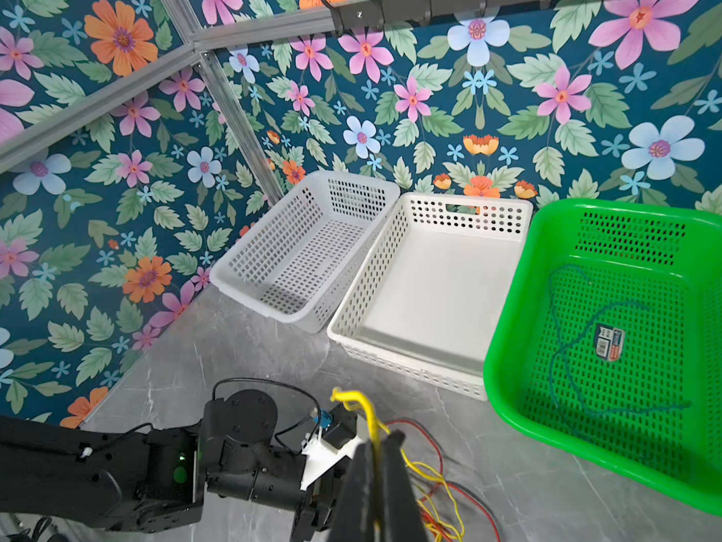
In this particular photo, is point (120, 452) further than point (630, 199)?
No

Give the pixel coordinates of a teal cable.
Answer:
[615, 412]

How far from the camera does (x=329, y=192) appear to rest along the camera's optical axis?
824 mm

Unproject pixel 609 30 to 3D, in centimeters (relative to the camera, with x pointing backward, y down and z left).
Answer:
(-40.0, -26.9, -29.8)

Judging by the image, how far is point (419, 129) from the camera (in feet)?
2.047

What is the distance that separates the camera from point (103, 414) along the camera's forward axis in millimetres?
666

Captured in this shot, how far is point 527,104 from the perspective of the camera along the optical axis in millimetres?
503

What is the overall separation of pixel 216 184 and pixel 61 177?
31.1 centimetres

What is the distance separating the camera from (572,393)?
458mm

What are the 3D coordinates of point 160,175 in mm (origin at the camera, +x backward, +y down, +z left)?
(-768, -200, 446)

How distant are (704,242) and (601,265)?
0.128 m

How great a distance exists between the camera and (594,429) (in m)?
0.427

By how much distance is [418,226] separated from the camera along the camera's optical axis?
2.444 feet

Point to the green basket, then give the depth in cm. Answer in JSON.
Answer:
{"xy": [507, 338], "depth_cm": 43.2}

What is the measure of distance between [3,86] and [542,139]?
0.856 metres

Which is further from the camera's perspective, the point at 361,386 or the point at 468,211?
the point at 468,211

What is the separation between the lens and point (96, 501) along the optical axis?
11.25 inches

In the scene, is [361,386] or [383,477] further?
[361,386]

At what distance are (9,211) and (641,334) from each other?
1010 millimetres
